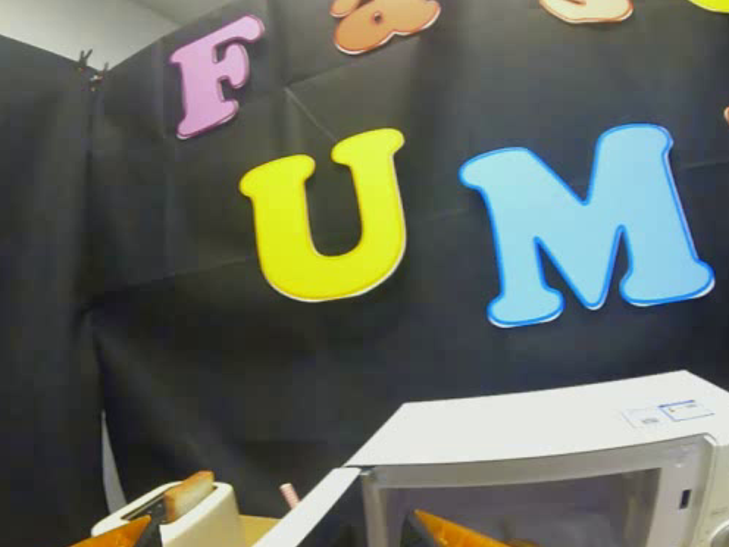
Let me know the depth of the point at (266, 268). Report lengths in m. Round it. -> Around 0.84 metres
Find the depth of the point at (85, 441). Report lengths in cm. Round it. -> Around 82 centimetres
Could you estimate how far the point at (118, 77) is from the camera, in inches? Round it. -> Around 42 inches
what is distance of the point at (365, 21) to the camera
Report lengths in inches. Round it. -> Around 33 inches
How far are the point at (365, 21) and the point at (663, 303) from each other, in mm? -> Around 775 millimetres
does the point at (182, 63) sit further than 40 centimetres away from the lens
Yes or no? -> Yes
